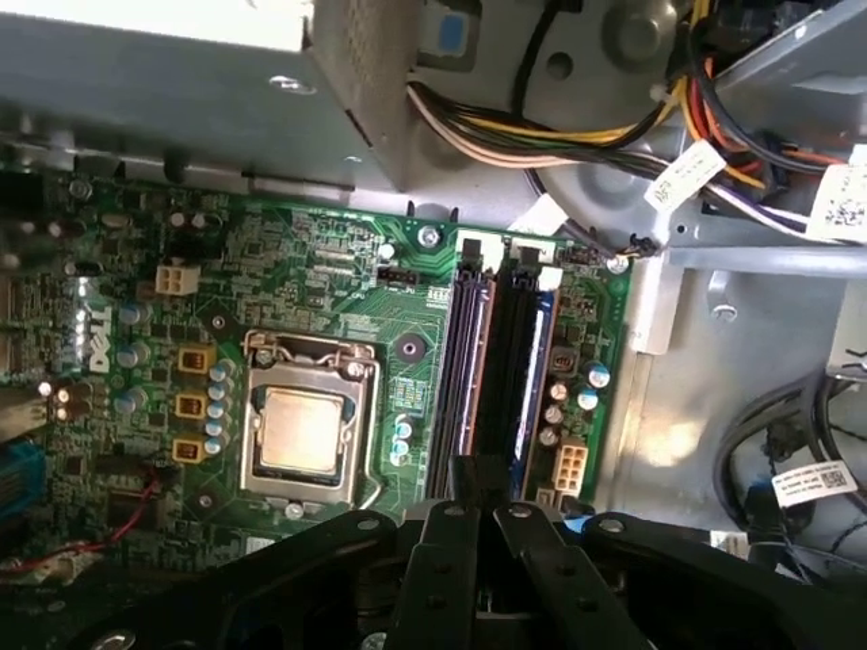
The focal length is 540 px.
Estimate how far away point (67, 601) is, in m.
0.199
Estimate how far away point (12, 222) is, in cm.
18.4
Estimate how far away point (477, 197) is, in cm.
20.9
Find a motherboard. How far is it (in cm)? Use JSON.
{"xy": [245, 369], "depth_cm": 20.8}
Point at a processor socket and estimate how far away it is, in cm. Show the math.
Position in the image: (314, 385)
Opposite edges: (307, 501), (312, 337)
Size in the image = sqrt((312 - 307)**2 + (501 - 337)**2) = 164 px
Real size ~ 6.6 cm
Distance from the camera = focal length * real size / size in the image = 540 * 6.6 / 164 = 21.7 cm
